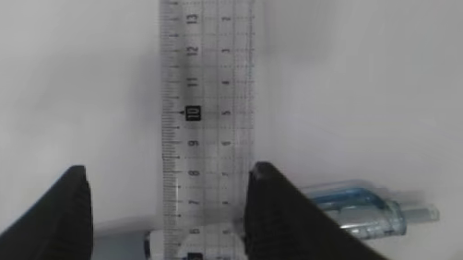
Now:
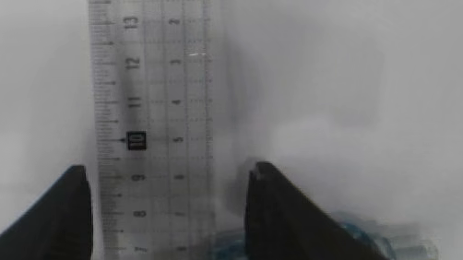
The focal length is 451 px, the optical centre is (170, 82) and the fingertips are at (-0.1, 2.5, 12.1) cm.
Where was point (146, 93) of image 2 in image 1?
[201, 75]
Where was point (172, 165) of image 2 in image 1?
[221, 133]
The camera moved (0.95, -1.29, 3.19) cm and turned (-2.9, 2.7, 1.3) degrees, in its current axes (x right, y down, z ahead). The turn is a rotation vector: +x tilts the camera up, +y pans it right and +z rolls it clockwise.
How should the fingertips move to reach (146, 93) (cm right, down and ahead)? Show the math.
Match in image 1: (201, 75)
Lens distortion: small
Without the rotation = (201, 75) rotated by (2.9, -2.7, -1.3) degrees = (179, 52)
Parallax in y = 52 − 93 = -41 px
Pixels from centre = 52 − 82 = -30 px
Depth = (focal length × move down − pixels from centre × move ahead) / parallax = (451 × (-1.29) − (-30) × 3.19) / (-41) = (-581.79 − (-95.7)) / (-41) = -486.09 / (-41) = 11.9 cm
Right of the camera = (x − centre x) × depth / focal length = (146 − 170) × 11.9 / 451 = -0.6 cm
Down from the camera = (y − centre y) × depth / focal length = (93 − 82) × 11.9 / 451 = 0.3 cm
Offset = (right, down, depth) − fingertips = (-0.6, 0.3, 11.9) − (-0.1, 2.5, 12.1) = (-0.5, -2.2, -0.2) cm
If I closed now, would that point be between the fingertips? no
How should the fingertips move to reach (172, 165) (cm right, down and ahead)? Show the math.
Match in image 1: (221, 133)
Lens distortion: small
Without the rotation = (221, 133) rotated by (2.9, -2.7, -1.3) degrees = (200, 109)
Parallax in y = 109 − 165 = -56 px
Pixels from centre = 109 − 82 = 27 px
Depth = (focal length × move down − pixels from centre × move ahead) / parallax = (451 × (-1.29) − 27 × 3.19) / (-56) = (-581.79 − 86.13) / (-56) = -667.92 / (-56) = 11.9 cm
Right of the camera = (x − centre x) × depth / focal length = (172 − 170) × 11.9 / 451 = 0.1 cm
Down from the camera = (y − centre y) × depth / focal length = (165 − 82) × 11.9 / 451 = 2.2 cm
Offset = (right, down, depth) − fingertips = (0.1, 2.2, 11.9) − (-0.1, 2.5, 12.1) = (0.2, -0.3, -0.2) cm
If I closed now, would that point be between the fingertips? yes
